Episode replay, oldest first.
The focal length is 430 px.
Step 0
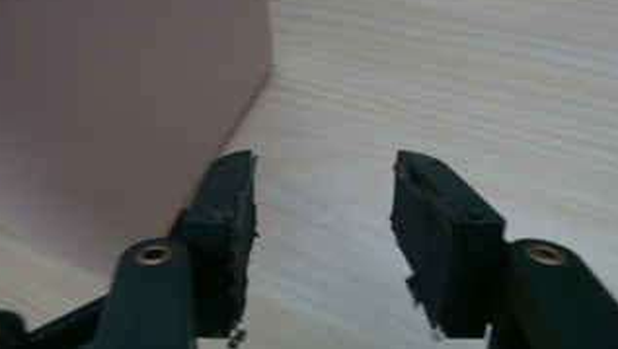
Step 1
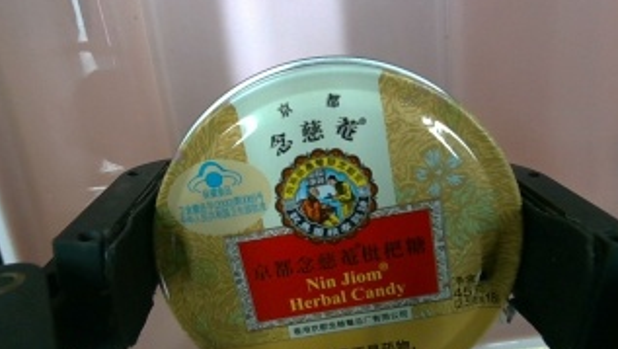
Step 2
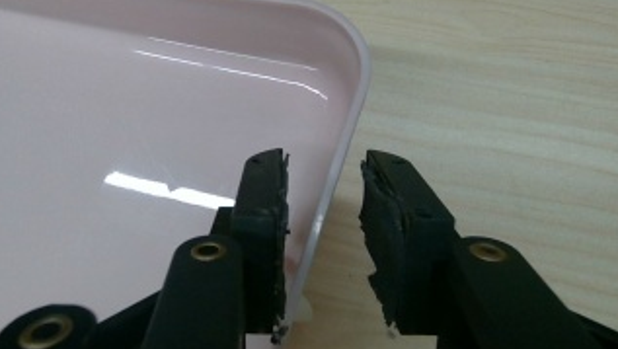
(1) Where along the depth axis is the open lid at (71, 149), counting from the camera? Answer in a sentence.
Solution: The camera's distance to the open lid at (71, 149) comes out to 18.2 cm.
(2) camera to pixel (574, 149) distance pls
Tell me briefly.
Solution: The depth of pixel (574, 149) is 19.6 cm.
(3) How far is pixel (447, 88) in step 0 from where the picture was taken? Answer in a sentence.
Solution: Pixel (447, 88) in step 0 appears at a camera distance of 22.0 cm.
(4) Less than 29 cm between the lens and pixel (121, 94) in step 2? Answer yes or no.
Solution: yes
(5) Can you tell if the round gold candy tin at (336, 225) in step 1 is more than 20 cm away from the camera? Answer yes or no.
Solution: no
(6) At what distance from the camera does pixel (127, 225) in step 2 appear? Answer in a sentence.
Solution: Looking through the camera, pixel (127, 225) in step 2 is about 17.2 cm away.
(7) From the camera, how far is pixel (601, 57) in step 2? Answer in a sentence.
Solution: Pixel (601, 57) in step 2 has a depth from the camera of 20.4 cm.
